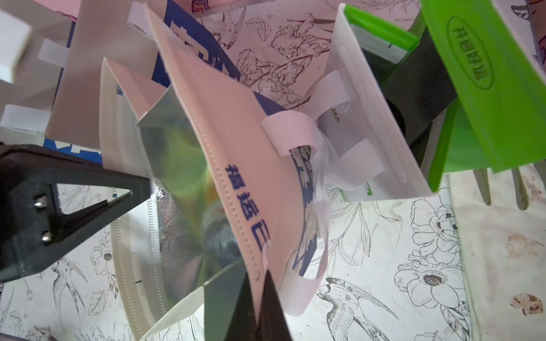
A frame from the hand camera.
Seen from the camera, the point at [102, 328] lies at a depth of 17.3 in.
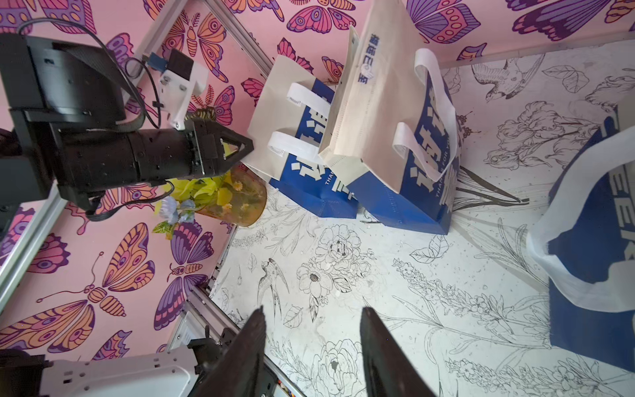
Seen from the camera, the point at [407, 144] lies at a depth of 9.9 in.
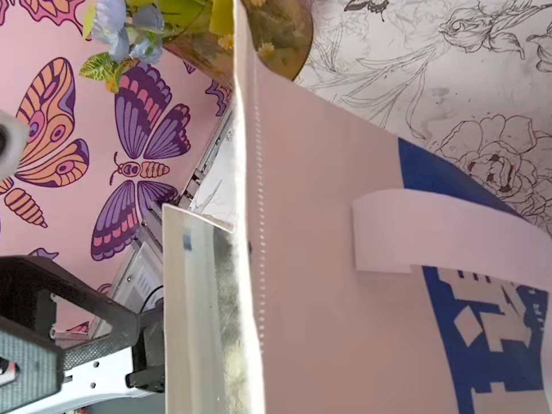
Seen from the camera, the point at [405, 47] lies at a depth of 17.5 in.
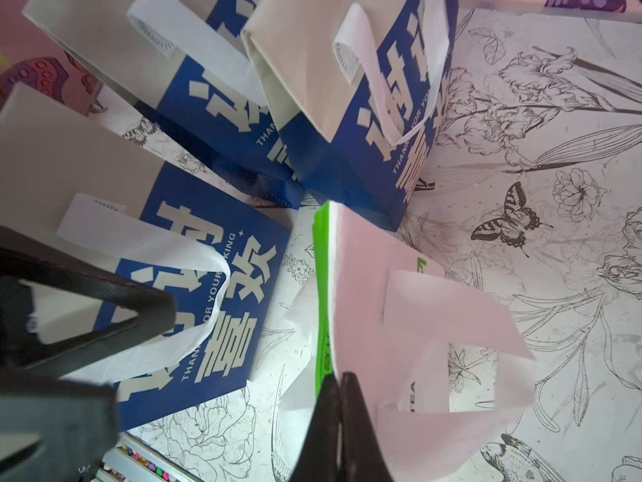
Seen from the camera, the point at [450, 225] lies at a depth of 13.4 in.
